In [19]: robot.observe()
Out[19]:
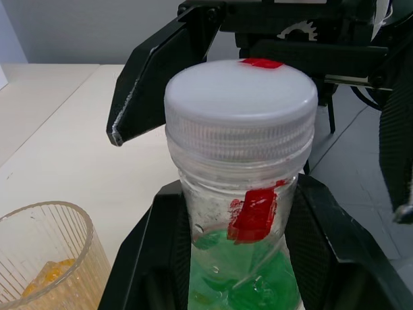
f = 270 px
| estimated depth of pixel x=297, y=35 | 102 mm. |
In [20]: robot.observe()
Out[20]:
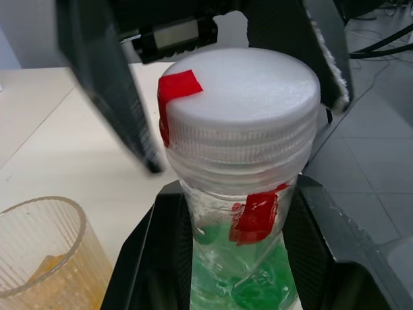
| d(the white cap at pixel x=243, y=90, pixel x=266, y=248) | 46 mm. |
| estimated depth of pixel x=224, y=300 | 91 mm. |
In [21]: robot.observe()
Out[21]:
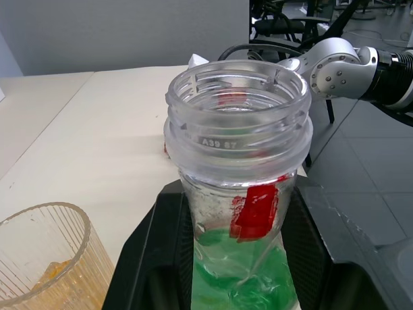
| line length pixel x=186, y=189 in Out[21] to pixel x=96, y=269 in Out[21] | 124 mm. |
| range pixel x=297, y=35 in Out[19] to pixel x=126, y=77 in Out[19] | 67 mm. |
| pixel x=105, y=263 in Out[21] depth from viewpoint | 177 mm. |
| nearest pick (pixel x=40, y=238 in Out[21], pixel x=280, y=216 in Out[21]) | Pixel x=280, y=216 in Out[21]. |
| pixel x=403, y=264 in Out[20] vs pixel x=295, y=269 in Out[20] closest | Pixel x=295, y=269 in Out[20]. |
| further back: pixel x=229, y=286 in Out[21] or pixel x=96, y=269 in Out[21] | Pixel x=96, y=269 in Out[21]. |
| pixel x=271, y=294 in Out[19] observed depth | 95 mm. |
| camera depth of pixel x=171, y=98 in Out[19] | 60 mm. |
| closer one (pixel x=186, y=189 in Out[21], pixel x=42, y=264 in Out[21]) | Pixel x=186, y=189 in Out[21]. |
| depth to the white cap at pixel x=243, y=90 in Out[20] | 59 mm. |
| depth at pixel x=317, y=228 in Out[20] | 60 mm. |
